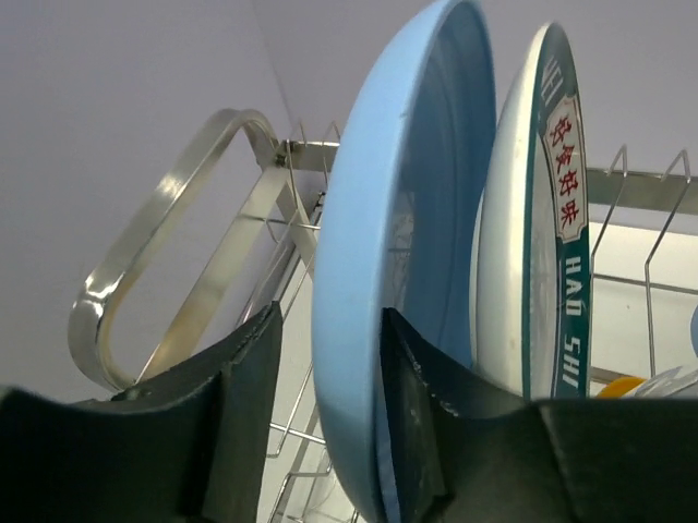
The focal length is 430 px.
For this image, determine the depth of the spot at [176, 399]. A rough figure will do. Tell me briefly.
Estimated at 7 cm.
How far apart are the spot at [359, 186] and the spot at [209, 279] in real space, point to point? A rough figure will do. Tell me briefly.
About 19 cm, straight-line.
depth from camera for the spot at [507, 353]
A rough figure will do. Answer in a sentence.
It's 9 cm away.
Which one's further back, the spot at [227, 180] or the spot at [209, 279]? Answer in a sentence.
The spot at [227, 180] is more distant.
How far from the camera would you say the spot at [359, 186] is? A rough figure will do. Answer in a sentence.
That's 10 cm.
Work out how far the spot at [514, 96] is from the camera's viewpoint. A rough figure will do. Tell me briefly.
Close to 10 cm.
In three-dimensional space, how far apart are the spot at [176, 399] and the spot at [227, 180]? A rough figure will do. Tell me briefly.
54 cm or so.
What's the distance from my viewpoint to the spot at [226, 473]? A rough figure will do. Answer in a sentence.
I'd estimate 8 cm.
